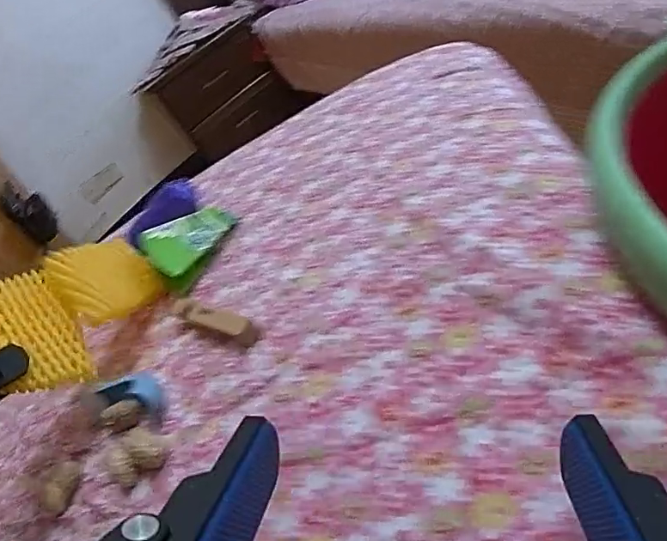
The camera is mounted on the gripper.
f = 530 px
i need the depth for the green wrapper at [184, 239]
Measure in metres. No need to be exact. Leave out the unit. 0.33
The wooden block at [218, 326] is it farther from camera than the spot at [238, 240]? no
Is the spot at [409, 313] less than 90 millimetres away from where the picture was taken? no
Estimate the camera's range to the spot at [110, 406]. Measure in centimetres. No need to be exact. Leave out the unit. 27
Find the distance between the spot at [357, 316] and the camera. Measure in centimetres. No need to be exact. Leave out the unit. 22
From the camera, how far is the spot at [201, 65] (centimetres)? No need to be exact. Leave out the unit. 173
